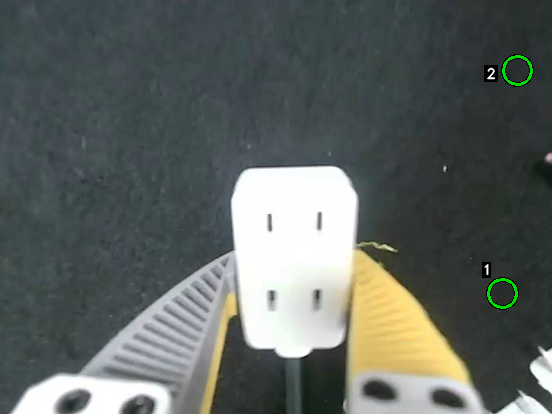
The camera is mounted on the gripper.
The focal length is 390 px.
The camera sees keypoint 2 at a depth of ten centimetres.
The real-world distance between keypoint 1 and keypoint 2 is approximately six centimetres.
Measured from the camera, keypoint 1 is twelve centimetres away.
